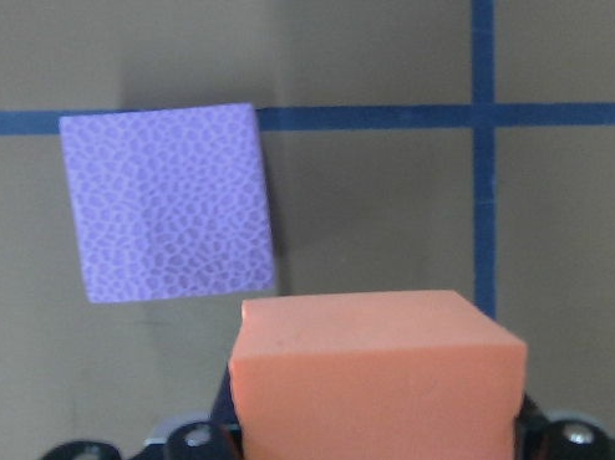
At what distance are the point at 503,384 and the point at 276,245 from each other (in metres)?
0.145

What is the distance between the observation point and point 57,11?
235 millimetres

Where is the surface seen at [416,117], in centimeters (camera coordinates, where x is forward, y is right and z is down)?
(24.5, 4.6, -4.8)

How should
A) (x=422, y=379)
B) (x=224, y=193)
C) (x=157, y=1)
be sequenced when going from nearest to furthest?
(x=422, y=379) → (x=224, y=193) → (x=157, y=1)

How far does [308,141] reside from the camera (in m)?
0.245

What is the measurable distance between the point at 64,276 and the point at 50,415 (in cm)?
6.1

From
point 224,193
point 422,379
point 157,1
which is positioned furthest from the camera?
point 157,1

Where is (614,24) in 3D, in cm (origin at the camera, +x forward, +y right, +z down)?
(24.4, 13.0, -8.8)

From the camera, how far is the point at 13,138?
0.240 m

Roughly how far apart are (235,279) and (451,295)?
2.69 inches

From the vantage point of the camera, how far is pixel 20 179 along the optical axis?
242 mm

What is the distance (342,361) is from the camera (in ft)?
0.372

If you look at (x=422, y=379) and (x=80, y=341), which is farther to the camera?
(x=80, y=341)

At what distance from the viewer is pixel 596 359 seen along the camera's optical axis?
0.852ft

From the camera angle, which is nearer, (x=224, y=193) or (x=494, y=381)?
(x=494, y=381)

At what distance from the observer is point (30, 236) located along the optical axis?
244 millimetres

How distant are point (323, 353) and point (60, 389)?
18.2 cm

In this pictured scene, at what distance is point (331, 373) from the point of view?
0.114m

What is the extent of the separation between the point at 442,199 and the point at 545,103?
0.060 m

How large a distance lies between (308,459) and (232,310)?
140 millimetres

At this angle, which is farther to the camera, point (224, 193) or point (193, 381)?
point (193, 381)

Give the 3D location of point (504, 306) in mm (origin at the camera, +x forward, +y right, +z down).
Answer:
(255, 87, 34)

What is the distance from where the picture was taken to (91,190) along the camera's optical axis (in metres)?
0.181
